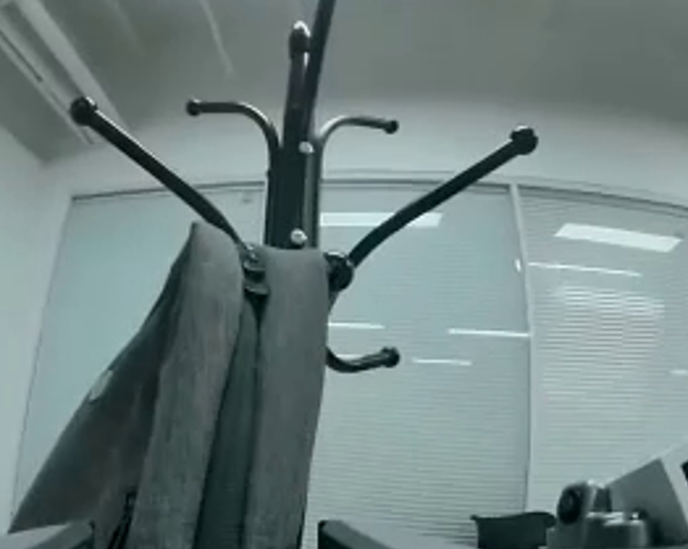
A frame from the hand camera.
Please estimate how far the spot at pixel (66, 285) lies from the spot at pixel (353, 324). Measure in meters. A rough figure will do. Answer: Around 1.3 meters.
How far is the spot at pixel (353, 324) from me, looking through this camera? Measure in meters. A rough figure will do. Answer: Around 1.5 meters.
Give me the range from the camera to the spot at pixel (224, 51). Measure in meters. A rough figure will do. Answer: Around 1.7 meters.
How far off is the spot at pixel (66, 285) from whoever took this picture? Measure in meters. A rough figure will do. Answer: Around 1.5 meters.
Depth to the spot at pixel (40, 74), please. Measure in meters. A rough figure will do. Answer: Around 1.3 meters.
Please report the distance between the lens and the spot at pixel (219, 35). Measure in meters. A rough figure will do. Answer: Around 1.6 meters.
Please compute the straight-line distance between the spot at pixel (219, 35) and the spot at pixel (122, 295). Measure in meters. A rough figure will do. Answer: Around 1.2 meters.
I need the actual distance from the spot at pixel (74, 19) to the spot at pixel (224, 51), not the on-screen one. Measure in meters. A rough figure will do. Answer: Around 0.8 meters.
